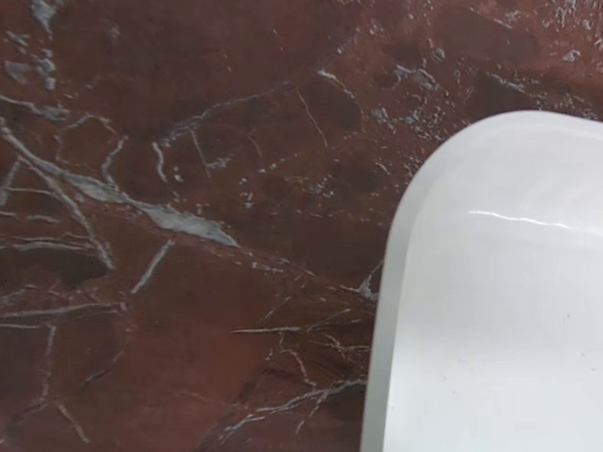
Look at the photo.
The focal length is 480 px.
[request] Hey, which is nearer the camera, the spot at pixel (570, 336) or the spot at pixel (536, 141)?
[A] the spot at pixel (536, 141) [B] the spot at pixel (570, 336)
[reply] A
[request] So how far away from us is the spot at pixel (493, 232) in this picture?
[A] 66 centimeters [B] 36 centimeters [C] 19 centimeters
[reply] C
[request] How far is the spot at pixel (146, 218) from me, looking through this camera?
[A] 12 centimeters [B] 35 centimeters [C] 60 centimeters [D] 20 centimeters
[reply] D
